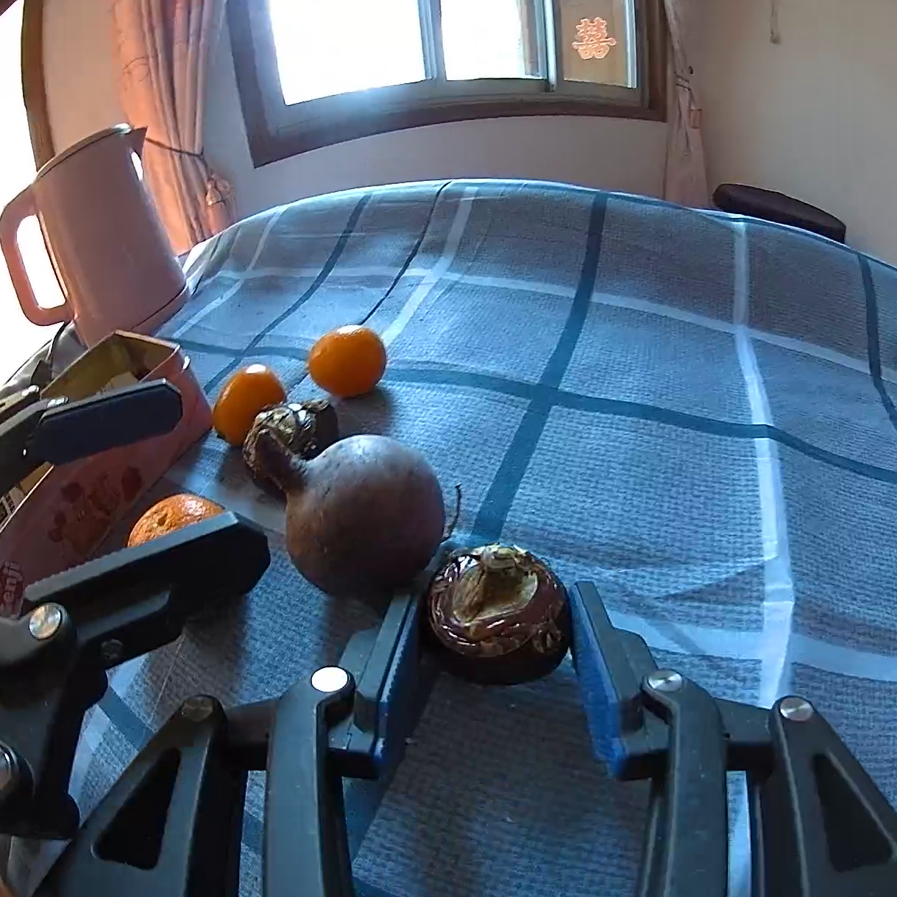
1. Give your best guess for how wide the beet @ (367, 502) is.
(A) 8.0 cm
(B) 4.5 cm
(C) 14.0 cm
(B) 4.5 cm
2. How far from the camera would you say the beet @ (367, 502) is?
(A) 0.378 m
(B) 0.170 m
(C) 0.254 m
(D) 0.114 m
(D) 0.114 m
